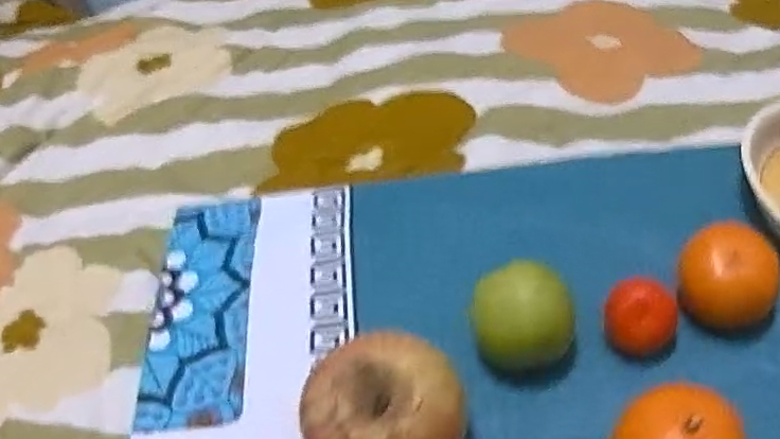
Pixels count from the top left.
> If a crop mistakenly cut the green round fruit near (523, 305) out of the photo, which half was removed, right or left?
right
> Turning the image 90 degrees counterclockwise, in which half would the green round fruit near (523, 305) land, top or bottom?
top
